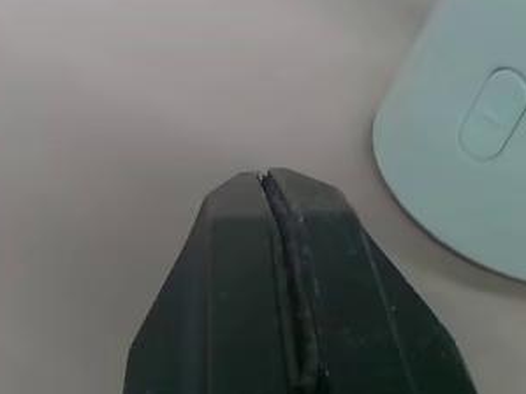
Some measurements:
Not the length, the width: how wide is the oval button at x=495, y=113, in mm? The true width of the oval button at x=495, y=113 is 10 mm.
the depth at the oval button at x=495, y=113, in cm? The oval button at x=495, y=113 is at a depth of 15.2 cm.
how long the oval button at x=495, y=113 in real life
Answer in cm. Physically, the oval button at x=495, y=113 is about 2.2 cm in length.
